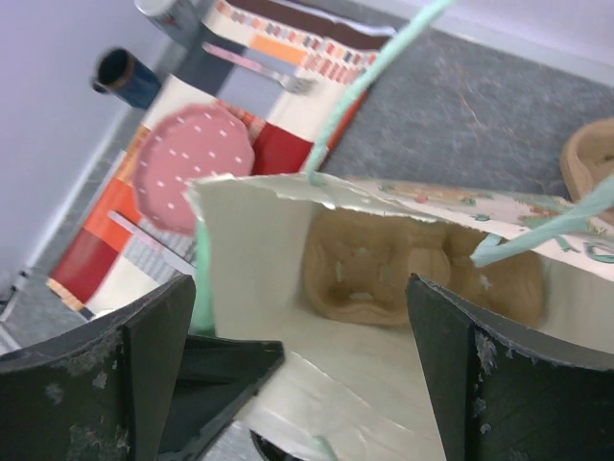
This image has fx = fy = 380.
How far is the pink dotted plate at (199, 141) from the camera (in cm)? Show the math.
True size ≈ 19.6 cm
Edges: (142, 214), (234, 116)
Apparent size = √((234 − 142)² + (214 − 116)²) = 134 px
Depth = focal length × true size ÷ apparent size = 380 × 19.6 ÷ 134 = 55.6 cm
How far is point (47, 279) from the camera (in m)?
0.599
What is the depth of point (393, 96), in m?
0.488
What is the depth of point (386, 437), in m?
0.195
